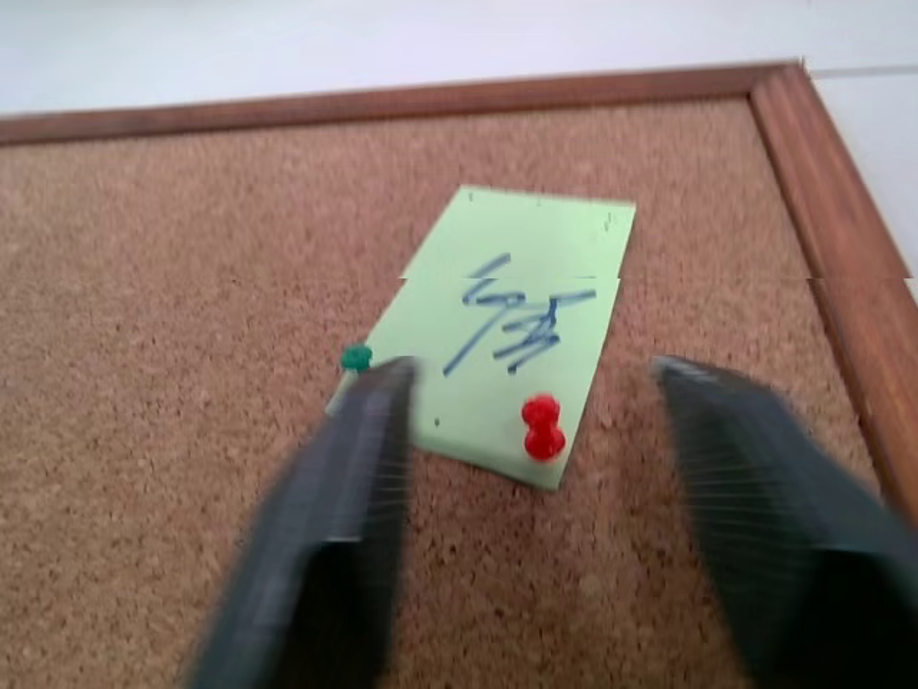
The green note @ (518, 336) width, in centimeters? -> It's about 5.0cm across.
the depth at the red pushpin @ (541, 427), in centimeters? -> I'd say 10.3cm.
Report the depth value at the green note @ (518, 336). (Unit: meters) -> 0.128m.
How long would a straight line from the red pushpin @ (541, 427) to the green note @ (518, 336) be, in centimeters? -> My estimate is 3.0cm.
